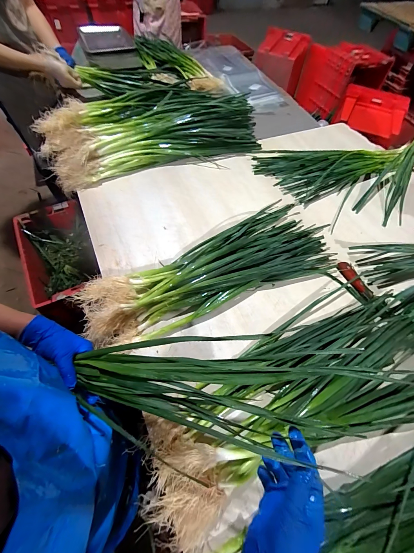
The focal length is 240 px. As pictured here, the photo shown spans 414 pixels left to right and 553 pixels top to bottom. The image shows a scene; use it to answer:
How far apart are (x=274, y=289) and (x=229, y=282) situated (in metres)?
0.131

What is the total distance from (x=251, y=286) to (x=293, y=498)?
0.424 m

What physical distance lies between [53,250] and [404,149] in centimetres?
178.1

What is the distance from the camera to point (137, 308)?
57.1 cm

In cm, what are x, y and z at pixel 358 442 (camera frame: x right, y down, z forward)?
(30.2, 33.1, 48.5)

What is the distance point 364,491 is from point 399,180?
37.81 inches

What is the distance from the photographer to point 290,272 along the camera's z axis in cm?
66.2

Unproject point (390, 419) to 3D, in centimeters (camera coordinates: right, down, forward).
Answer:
(36.7, 28.5, 48.5)

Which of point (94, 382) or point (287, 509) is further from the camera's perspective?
point (94, 382)

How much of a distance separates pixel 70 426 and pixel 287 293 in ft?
1.762

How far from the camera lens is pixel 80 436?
30.0 cm

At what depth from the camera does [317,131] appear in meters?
1.062

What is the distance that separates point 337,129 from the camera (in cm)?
107.6

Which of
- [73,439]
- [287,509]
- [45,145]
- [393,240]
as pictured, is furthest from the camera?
[45,145]

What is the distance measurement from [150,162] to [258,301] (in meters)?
0.631

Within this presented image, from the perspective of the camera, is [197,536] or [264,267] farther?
[264,267]

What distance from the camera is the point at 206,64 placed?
1463 millimetres

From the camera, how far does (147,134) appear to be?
856 mm

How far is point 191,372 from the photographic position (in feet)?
1.099

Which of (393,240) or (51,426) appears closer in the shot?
(51,426)

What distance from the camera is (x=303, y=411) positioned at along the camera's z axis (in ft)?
1.610

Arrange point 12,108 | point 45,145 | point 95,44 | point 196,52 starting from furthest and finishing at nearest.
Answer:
point 196,52 > point 95,44 > point 12,108 > point 45,145

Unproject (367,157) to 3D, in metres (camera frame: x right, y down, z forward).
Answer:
(0.608, -0.451, 0.919)
